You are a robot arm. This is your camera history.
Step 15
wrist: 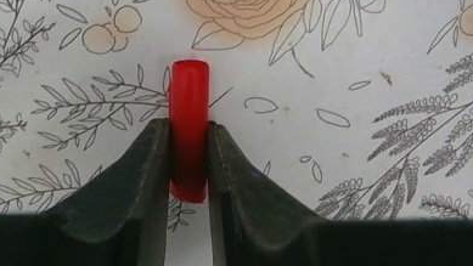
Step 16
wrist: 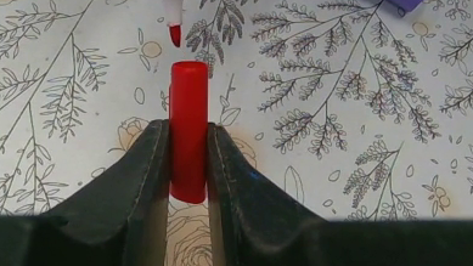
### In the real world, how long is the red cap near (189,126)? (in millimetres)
43 millimeters

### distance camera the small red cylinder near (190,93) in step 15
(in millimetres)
136 millimeters

